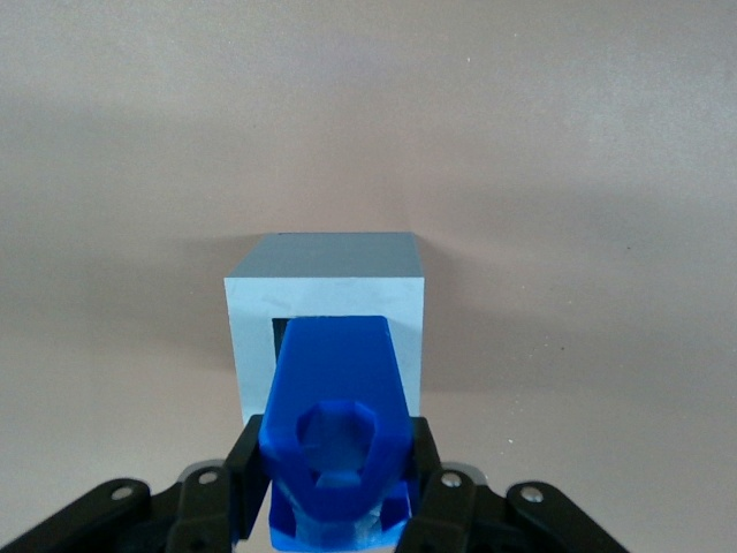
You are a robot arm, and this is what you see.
Comparing the spot at pixel (673, 125) with the spot at pixel (243, 516), the nearer to the camera is the spot at pixel (243, 516).
In camera coordinates, the spot at pixel (706, 421) has a depth of 0.316 metres.
Between the spot at pixel (662, 286) and the spot at pixel (89, 69), the one closer to the camera is the spot at pixel (89, 69).
The photo places the spot at pixel (98, 242) at a depth of 0.276 metres.
The spot at pixel (152, 279) appears at a camera distance of 0.283 metres.
Straight-line distance, the spot at pixel (706, 421) to the spot at pixel (152, 279): 0.396 metres.
The spot at pixel (89, 69) lies at a distance from the spot at pixel (662, 286) of about 0.364 metres.
